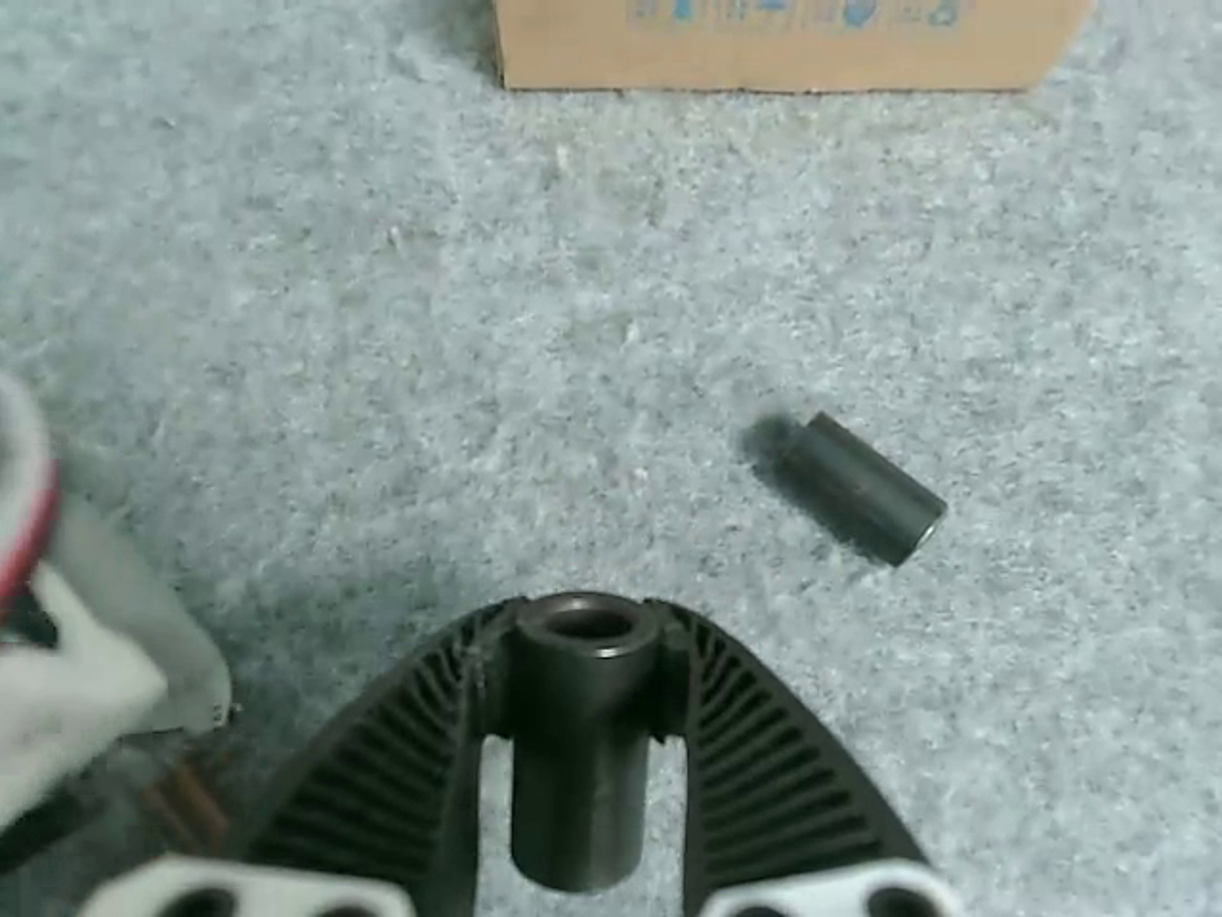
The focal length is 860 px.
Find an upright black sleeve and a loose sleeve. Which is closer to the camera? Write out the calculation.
Upright black sleeve: at (579, 784), depth: about 11.4 cm
Loose sleeve: at (871, 490), depth: about 17.9 cm
Comparison: 11.4 < 17.9
Closer to the camera: upright black sleeve
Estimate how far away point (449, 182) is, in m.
0.220
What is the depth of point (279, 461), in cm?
18.7
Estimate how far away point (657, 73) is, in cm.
23.1
